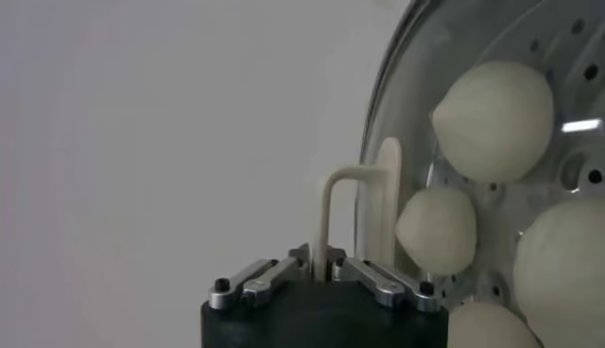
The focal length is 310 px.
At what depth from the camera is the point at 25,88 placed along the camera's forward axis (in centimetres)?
47.4

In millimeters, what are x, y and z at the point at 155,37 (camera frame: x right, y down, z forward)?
(-233, -216, 483)

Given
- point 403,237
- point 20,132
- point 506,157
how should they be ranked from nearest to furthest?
point 506,157 < point 403,237 < point 20,132

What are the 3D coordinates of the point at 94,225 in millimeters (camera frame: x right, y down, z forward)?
(-330, 79, 484)

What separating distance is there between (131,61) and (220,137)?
0.181 metres

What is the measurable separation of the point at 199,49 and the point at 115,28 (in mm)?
133

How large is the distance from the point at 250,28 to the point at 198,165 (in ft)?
0.759

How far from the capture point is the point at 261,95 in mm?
498

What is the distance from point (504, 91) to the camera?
0.174 meters

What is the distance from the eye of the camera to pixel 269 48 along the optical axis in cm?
49.5

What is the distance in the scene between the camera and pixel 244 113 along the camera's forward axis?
19.56 inches

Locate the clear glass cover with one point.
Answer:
[384, 91]

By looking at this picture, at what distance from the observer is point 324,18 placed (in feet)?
1.628

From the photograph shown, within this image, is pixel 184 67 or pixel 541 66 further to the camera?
pixel 184 67

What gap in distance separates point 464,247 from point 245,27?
44.1 cm

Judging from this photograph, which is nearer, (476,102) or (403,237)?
(476,102)

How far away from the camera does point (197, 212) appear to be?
19.46 inches

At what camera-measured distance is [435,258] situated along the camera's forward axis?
0.236 meters
